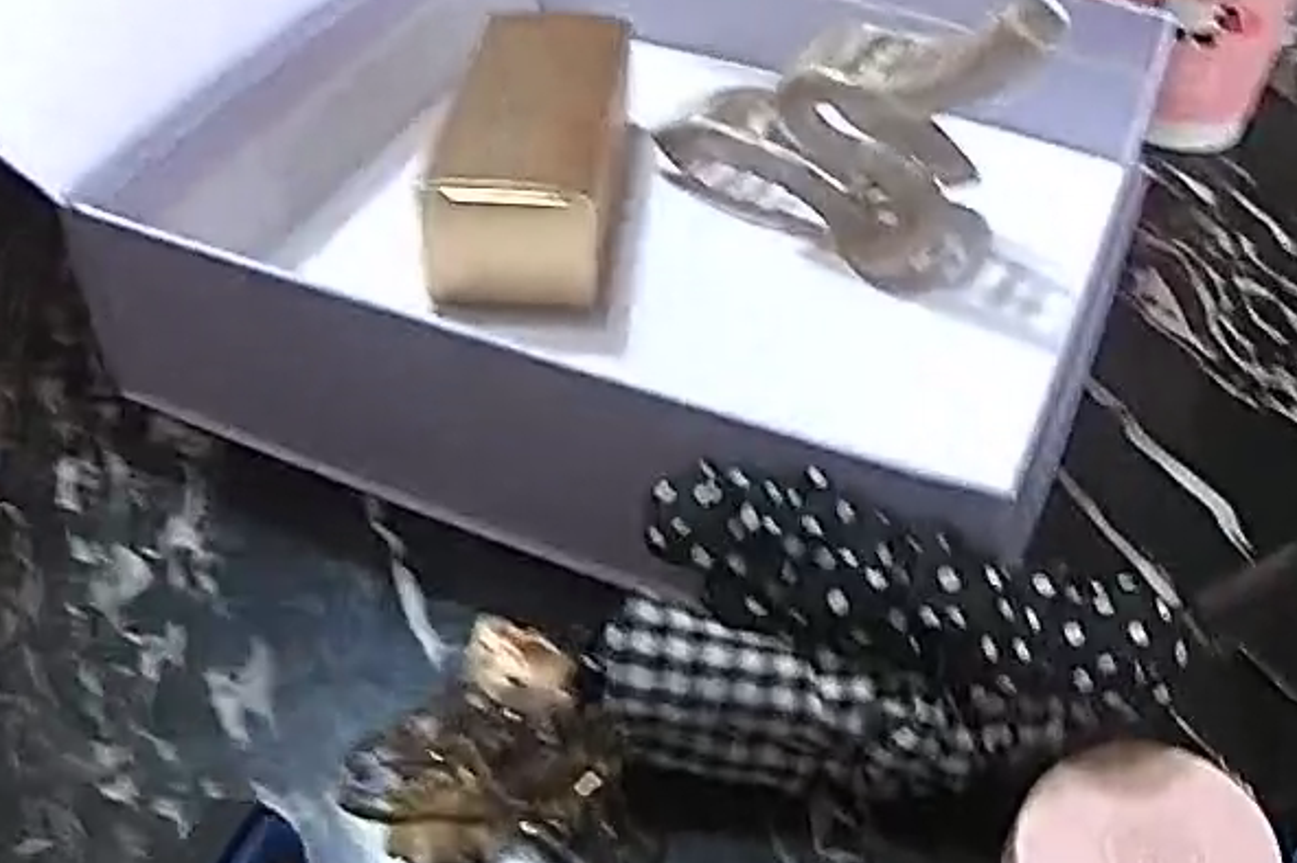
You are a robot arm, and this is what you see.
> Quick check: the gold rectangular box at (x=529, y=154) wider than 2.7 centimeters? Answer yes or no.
yes
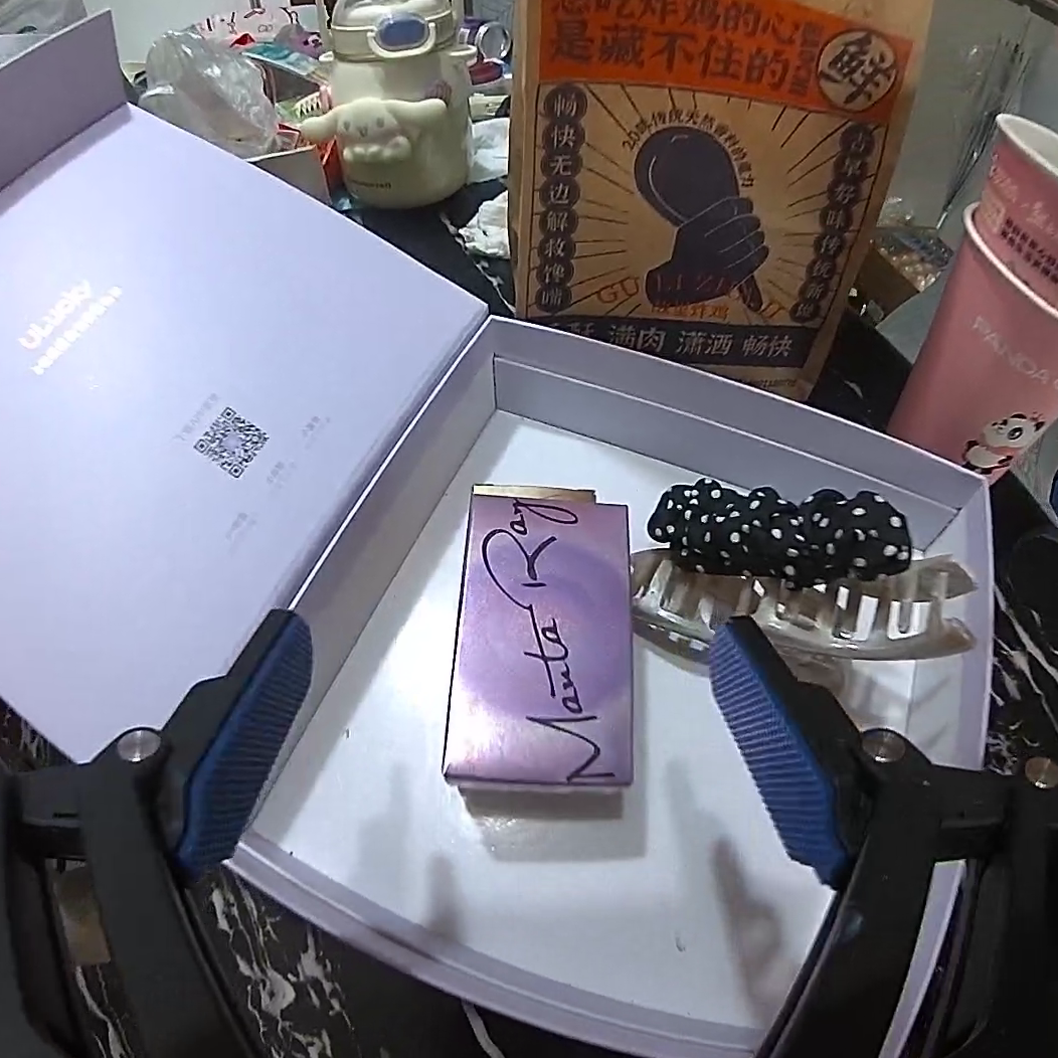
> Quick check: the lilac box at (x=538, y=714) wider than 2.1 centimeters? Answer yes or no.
yes
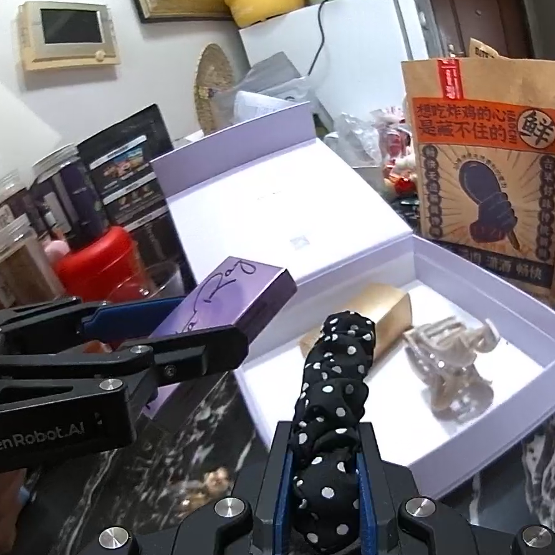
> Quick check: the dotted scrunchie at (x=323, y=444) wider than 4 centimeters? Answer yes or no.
no
